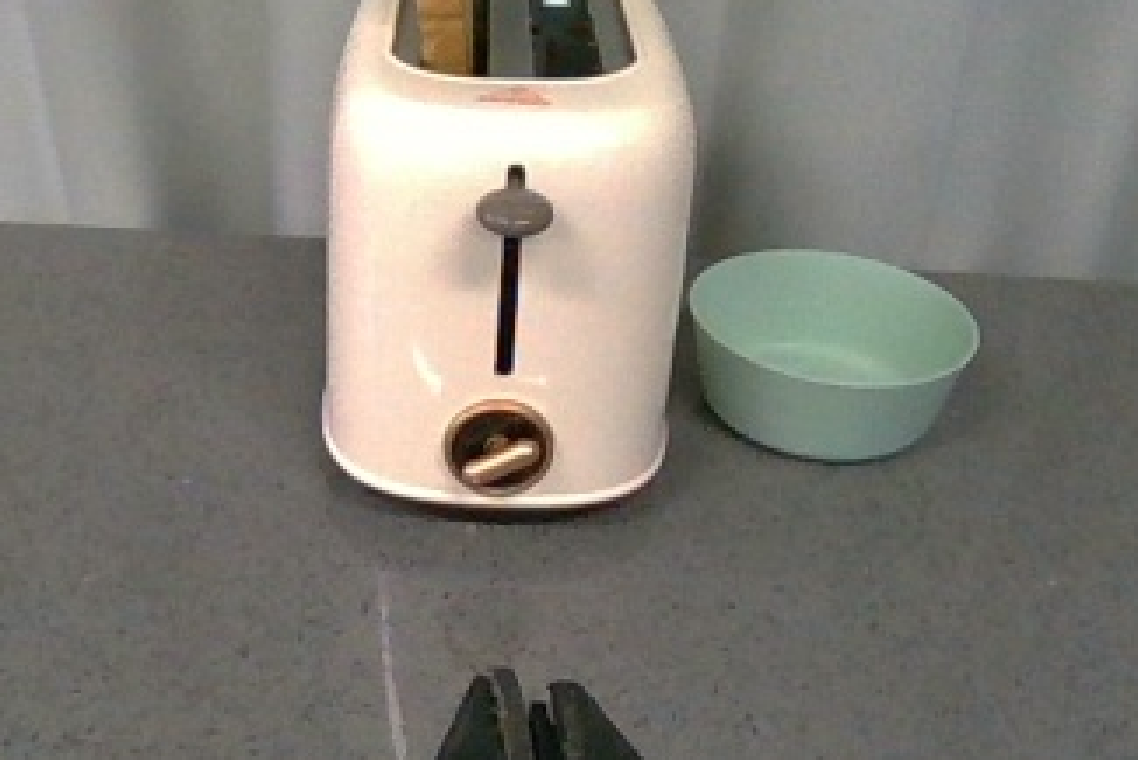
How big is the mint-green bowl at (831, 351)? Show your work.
Actual size ≈ 11.6 cm
Edges: (698, 355), (971, 355)
Size in pixels = 971 - 698 = 273 px
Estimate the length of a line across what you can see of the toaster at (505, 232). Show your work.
Actual size ≈ 12.3 cm
Edges: (331, 226), (684, 239)
Size in pixels = √((684 - 331)² + (239 - 226)²) = 353 px
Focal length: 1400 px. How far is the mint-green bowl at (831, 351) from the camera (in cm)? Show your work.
Distance from the camera = focal length · actual size / size in pixels = 1400 · 11.6 / 273 = 59.5 cm
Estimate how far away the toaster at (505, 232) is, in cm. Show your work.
Distance from the camera = focal length · actual size / size in pixels = 1400 · 12.3 / 353 = 48.8 cm
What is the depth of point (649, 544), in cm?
53.2
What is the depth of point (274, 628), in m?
0.49
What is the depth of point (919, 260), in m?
0.74
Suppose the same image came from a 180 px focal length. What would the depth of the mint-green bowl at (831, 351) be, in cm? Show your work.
Distance from the camera = focal length · actual size / size in pixels = 180 · 11.6 / 273 = 7.6 cm
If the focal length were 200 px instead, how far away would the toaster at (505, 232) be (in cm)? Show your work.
Distance from the camera = focal length · actual size / size in pixels = 200 · 12.3 / 353 = 7.0 cm
